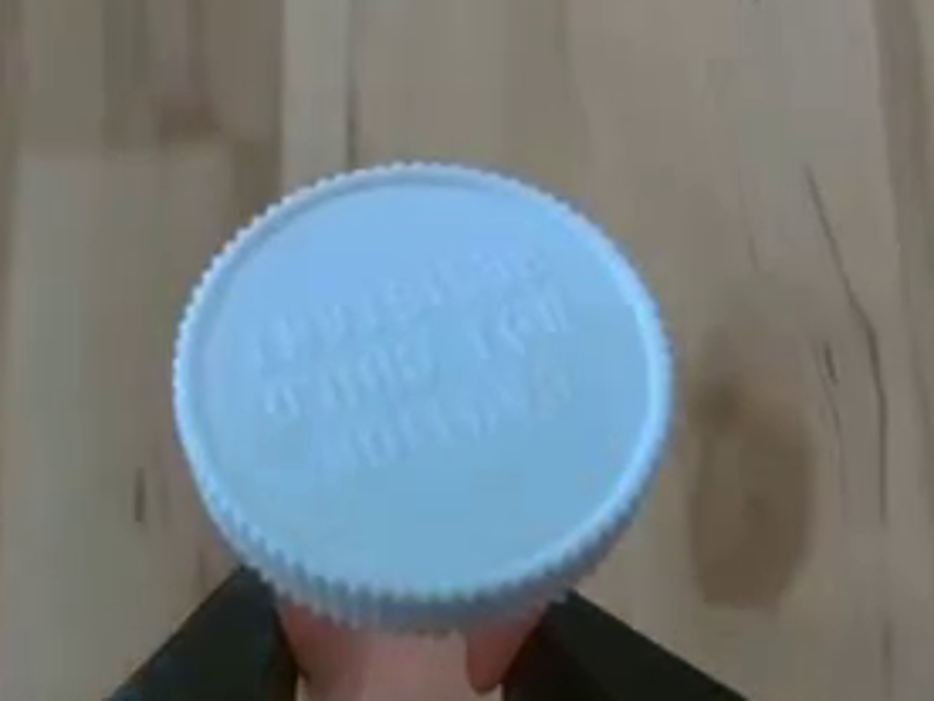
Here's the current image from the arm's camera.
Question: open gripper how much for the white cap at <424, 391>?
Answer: 2.7cm

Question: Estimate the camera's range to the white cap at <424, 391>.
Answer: 6.1cm

